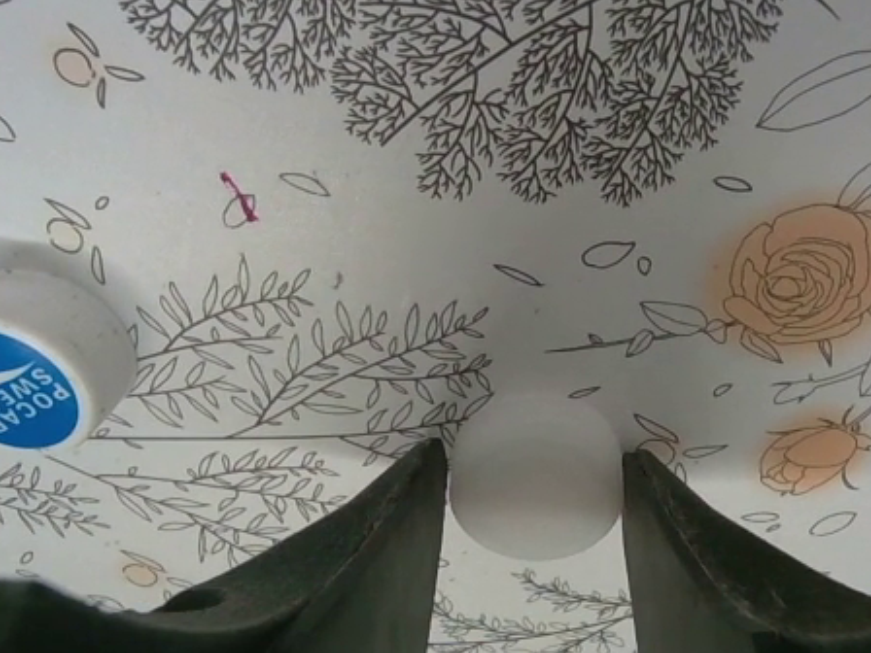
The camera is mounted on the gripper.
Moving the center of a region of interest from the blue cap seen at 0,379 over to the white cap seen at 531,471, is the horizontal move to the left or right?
right

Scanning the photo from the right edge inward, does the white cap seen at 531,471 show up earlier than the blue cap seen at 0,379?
yes

